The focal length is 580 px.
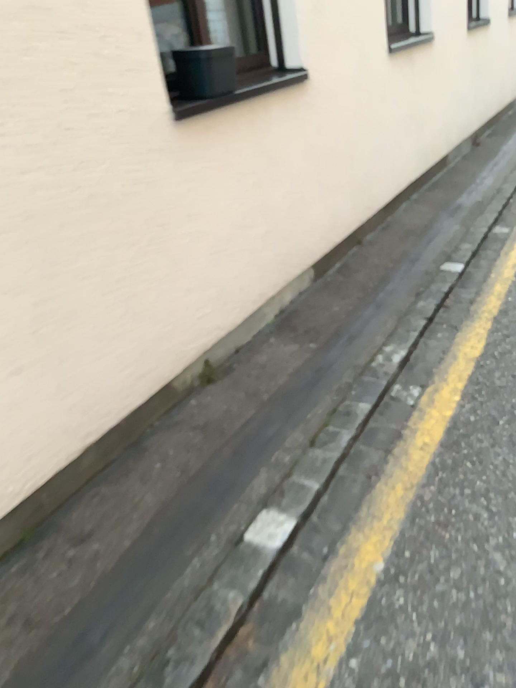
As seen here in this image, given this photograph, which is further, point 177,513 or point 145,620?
point 177,513

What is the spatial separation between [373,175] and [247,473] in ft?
9.35

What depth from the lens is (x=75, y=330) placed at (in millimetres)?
1891

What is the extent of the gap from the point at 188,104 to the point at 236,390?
3.87ft

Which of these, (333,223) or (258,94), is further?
(333,223)

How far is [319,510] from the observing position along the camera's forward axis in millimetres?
1840

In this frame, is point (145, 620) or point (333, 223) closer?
point (145, 620)

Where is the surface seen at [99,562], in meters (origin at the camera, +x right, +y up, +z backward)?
(-0.46, -0.66, -1.69)

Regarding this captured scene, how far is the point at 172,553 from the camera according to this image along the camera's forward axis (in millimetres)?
1688

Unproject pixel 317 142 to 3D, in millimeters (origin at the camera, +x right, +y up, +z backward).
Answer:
(344, 1107, -3289)

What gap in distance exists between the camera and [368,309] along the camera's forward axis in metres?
3.04

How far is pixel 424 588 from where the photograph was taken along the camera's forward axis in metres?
1.50

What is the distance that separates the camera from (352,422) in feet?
7.19

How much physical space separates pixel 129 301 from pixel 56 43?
85 cm

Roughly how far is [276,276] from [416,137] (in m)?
2.67

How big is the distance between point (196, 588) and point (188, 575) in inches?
2.0

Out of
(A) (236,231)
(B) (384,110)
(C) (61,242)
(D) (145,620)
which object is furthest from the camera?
(B) (384,110)

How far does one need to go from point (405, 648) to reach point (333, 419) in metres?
0.94

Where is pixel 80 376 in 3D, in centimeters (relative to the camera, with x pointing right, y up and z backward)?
(-59, -13, -194)

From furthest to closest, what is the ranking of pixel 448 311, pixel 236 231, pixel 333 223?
pixel 333 223, pixel 448 311, pixel 236 231

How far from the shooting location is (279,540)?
5.60ft

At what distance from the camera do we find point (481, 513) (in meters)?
1.71

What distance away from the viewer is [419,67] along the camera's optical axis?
15.8ft
